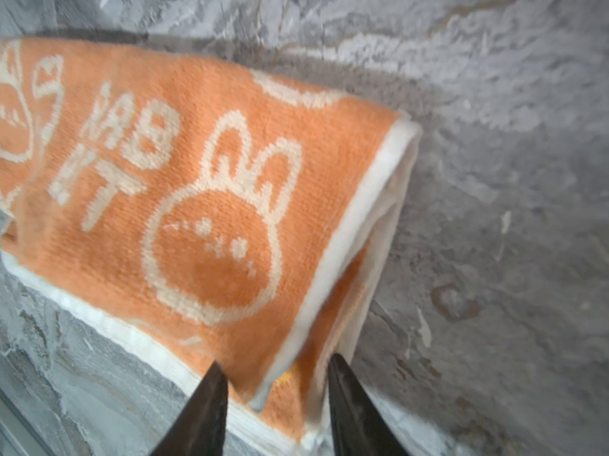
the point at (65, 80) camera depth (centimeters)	11
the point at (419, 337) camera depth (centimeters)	10
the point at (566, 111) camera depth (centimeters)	8
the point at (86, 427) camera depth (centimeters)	18
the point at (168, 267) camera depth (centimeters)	9
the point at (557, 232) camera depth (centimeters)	8
